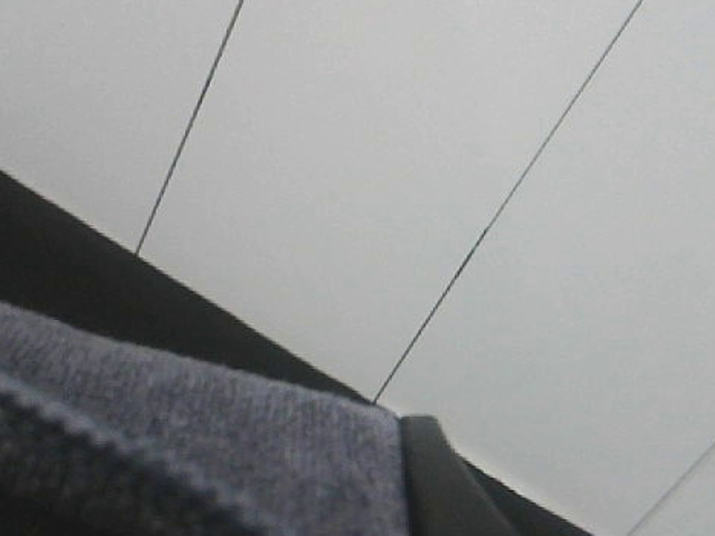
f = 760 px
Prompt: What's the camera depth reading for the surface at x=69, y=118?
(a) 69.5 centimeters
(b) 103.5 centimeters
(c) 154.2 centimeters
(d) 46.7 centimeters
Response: b

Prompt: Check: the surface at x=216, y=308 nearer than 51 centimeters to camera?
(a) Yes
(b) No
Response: b

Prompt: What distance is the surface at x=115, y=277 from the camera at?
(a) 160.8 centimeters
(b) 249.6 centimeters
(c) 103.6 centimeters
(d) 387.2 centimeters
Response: c

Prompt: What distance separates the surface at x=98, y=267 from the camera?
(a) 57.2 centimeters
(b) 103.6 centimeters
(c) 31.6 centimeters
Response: b

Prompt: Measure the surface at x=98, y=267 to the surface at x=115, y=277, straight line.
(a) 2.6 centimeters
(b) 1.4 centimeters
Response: a

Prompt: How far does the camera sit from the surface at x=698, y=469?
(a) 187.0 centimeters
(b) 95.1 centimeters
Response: b

